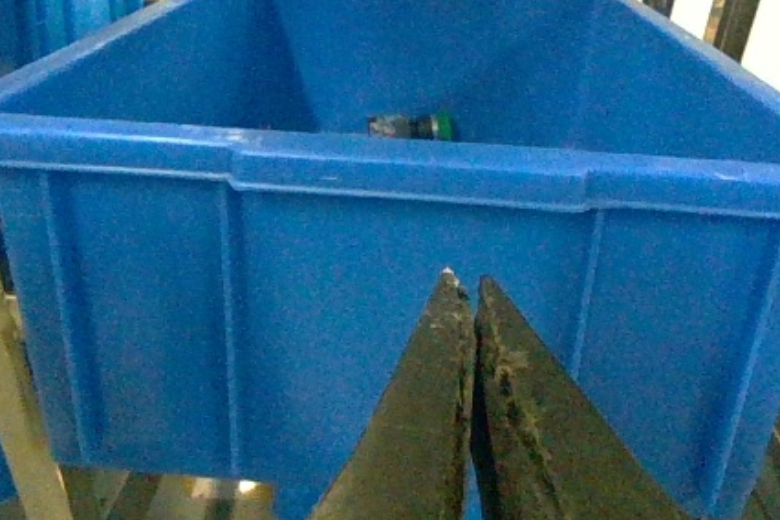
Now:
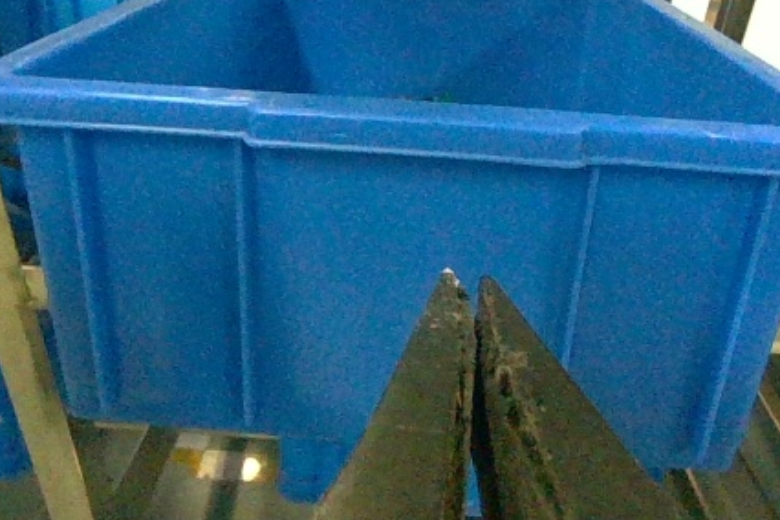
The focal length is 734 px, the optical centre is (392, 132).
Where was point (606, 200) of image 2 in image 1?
[612, 244]
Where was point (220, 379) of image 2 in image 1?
[207, 427]
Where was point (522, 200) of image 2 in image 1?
[523, 244]
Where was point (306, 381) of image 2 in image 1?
[297, 429]
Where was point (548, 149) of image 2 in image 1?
[551, 193]
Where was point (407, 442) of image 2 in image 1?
on the gripper
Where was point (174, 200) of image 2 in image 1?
[157, 243]
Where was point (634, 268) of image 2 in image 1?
[641, 314]
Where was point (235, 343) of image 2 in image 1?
[222, 390]
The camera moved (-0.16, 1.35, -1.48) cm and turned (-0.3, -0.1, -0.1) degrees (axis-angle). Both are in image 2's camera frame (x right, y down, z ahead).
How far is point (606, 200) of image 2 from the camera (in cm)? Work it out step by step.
In image 1: (612, 244)
Lens distortion: small
Corrected for the turn = (612, 244) rotated by (0.3, 0.1, 0.1) degrees = (613, 241)
Shift in y = 241 - 200 = 41 px
Pixels from centre = 241 - 132 = 109 px
Depth = (focal length * move down - pixels from centre * move ahead) / shift = (734 * 1.35 - 109 * (-1.48)) / 41 = (990.9 - (-161.32)) / 41 = 1152.22 / 41 = 28.1 cm
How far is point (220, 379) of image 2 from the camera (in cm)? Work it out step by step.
In image 1: (207, 427)
Lens distortion: small
Corrected for the turn = (207, 427) rotated by (0.3, 0.1, 0.1) degrees = (208, 422)
Shift in y = 422 - 379 = 43 px
Pixels from centre = 422 - 132 = 290 px
Depth = (focal length * move down - pixels from centre * move ahead) / shift = (734 * 1.35 - 290 * (-1.48)) / 43 = (990.9 - (-429.2)) / 43 = 1420.1 / 43 = 33.0 cm
